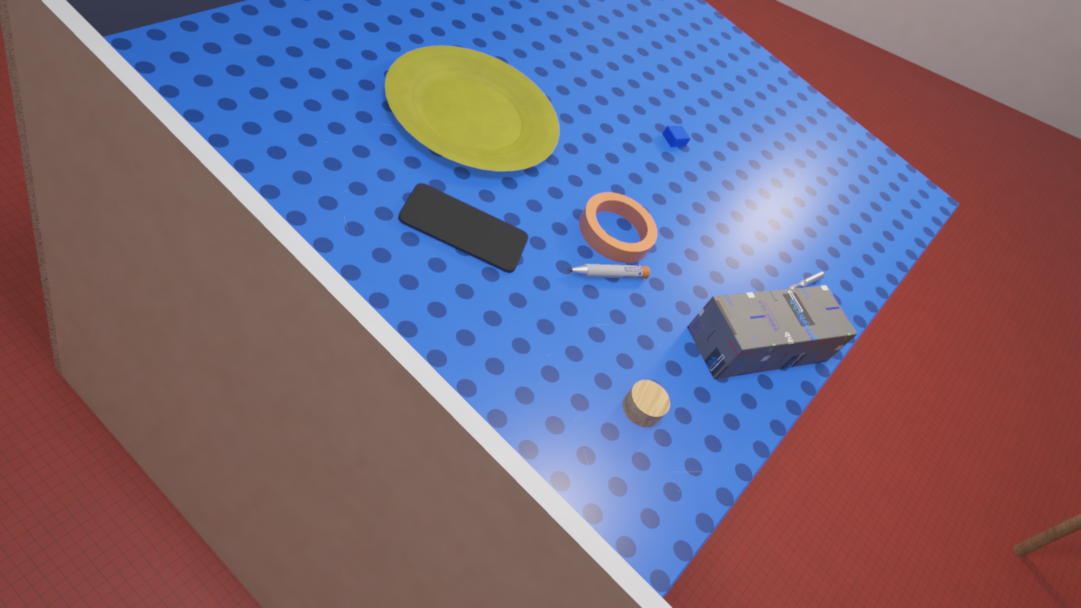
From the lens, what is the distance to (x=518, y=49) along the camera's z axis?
50.86 inches

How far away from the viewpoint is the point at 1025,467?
7.154 ft

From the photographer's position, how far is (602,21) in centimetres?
143.3

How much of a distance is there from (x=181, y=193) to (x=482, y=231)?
1.133 feet

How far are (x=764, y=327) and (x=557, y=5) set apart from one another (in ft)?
2.351

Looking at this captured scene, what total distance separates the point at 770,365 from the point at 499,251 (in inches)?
14.53

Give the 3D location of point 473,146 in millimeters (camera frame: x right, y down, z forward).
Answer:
(-90, -211, 1111)

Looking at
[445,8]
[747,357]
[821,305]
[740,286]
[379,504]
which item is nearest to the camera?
[379,504]

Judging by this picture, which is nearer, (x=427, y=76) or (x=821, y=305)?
(x=821, y=305)

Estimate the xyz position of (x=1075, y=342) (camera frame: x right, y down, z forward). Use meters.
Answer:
(1.698, 0.121, 2.628)

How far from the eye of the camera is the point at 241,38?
1.084m

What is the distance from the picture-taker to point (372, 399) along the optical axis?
2.558 ft

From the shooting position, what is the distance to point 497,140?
1138 millimetres

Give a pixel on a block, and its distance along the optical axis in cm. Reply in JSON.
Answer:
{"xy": [676, 136], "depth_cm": 126.9}

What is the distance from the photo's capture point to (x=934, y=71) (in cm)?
348.5

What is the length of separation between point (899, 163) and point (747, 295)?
66.6cm

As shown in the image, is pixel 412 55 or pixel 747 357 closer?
pixel 747 357

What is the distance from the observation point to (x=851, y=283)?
4.050ft
